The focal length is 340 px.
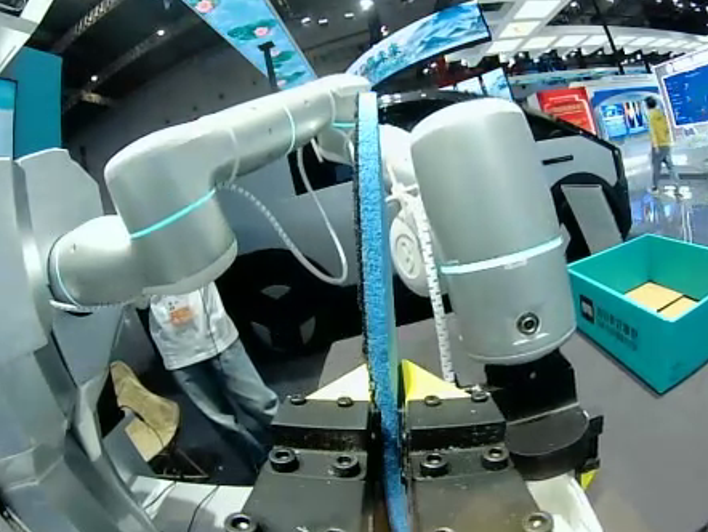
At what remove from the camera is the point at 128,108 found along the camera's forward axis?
544.4cm

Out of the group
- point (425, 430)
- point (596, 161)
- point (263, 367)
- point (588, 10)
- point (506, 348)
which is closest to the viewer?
point (425, 430)

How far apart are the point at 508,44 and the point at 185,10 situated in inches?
256.13

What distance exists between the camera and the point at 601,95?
5018mm

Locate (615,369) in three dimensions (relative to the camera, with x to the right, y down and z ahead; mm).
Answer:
(466, 201, 462)

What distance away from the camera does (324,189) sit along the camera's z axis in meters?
2.588

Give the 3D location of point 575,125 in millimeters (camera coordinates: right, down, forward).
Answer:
(1899, -1197, 2296)

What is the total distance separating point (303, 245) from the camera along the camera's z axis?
2.721 metres

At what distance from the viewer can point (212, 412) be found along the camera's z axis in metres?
1.496

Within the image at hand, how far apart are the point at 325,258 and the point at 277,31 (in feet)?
17.102

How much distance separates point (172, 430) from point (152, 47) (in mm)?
6529

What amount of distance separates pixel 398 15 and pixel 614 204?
563.8cm

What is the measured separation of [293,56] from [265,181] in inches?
178.06

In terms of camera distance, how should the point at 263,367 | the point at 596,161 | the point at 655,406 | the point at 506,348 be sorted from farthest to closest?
the point at 263,367, the point at 596,161, the point at 655,406, the point at 506,348

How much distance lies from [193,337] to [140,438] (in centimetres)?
67.1

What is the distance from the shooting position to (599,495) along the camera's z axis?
0.262 metres

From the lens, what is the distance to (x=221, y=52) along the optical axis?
17.771 ft

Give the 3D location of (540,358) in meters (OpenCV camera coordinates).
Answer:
(0.139, 0.073, 0.223)

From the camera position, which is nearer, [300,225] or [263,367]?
[300,225]

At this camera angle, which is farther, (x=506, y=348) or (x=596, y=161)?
(x=596, y=161)

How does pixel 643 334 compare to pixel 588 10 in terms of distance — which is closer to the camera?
pixel 643 334

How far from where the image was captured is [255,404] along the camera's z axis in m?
1.582

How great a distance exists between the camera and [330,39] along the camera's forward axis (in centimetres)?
564.4
